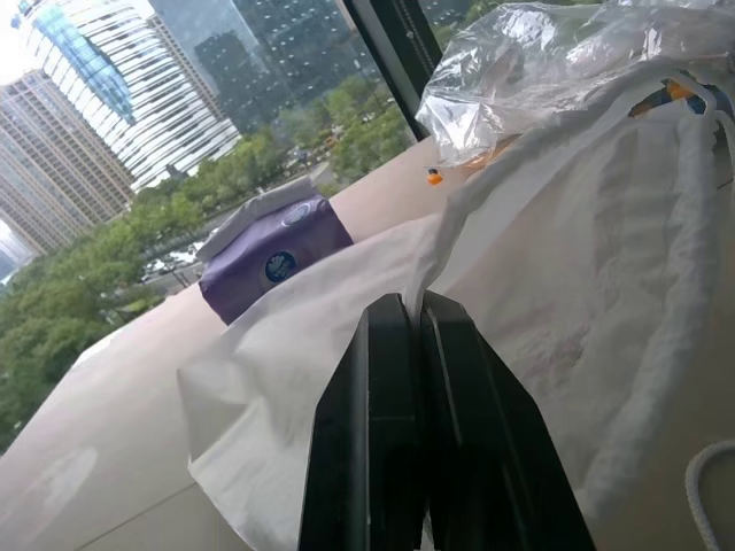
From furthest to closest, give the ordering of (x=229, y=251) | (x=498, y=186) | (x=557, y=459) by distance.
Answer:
(x=229, y=251), (x=498, y=186), (x=557, y=459)

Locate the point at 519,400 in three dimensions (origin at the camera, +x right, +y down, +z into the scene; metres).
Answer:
(0.022, 0.018, 0.065)

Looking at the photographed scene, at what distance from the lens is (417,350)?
0.250ft

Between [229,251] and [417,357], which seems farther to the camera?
[229,251]

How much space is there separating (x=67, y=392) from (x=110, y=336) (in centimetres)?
11.9

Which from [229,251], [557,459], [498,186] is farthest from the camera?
[229,251]

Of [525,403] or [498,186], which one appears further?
[498,186]

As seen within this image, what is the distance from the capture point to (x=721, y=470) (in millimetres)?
106

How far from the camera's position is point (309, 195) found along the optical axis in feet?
1.215

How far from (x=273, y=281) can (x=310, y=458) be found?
280 mm

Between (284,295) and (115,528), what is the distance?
17.3cm

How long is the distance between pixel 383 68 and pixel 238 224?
0.623 metres

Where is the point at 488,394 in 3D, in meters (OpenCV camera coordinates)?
(0.017, 0.016, 0.064)

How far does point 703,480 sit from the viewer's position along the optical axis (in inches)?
4.18

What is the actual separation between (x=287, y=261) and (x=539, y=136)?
25.0 cm

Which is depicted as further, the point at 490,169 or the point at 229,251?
the point at 229,251

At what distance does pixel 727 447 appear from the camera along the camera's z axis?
0.104 m

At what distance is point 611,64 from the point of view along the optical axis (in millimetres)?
258

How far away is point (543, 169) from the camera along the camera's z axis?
0.343ft

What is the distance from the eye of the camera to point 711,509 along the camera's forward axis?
0.108m

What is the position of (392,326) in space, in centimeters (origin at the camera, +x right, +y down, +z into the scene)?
(0.4, 0.8, 7.7)

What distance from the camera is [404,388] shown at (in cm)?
6.5
